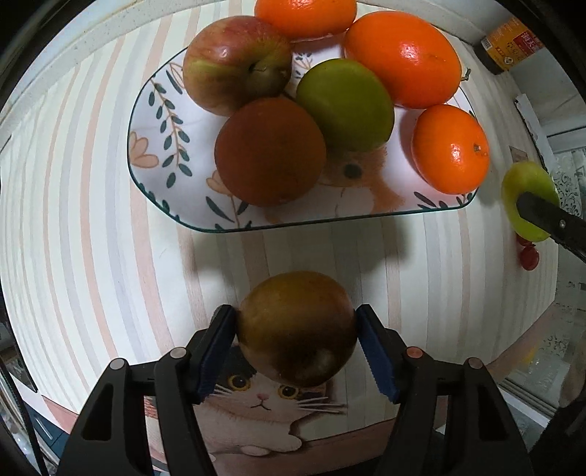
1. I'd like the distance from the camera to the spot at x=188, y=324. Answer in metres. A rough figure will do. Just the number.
0.14
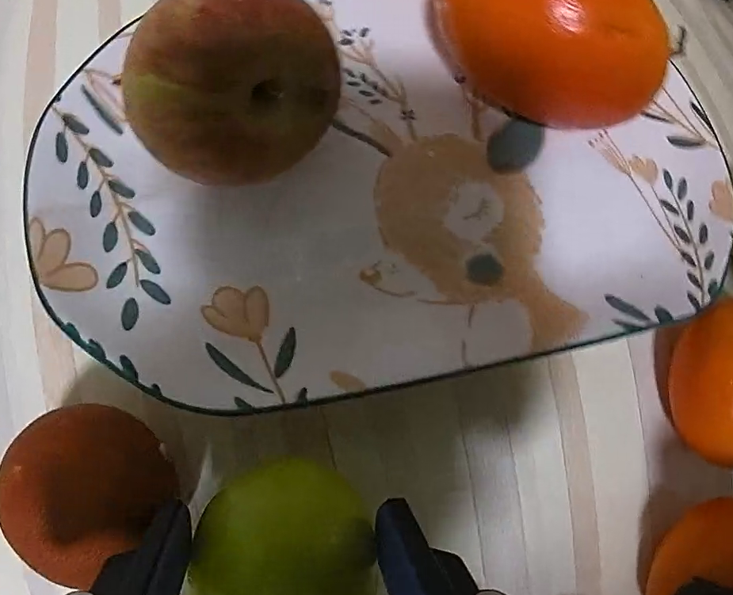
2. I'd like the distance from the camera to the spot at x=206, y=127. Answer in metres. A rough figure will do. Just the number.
0.11
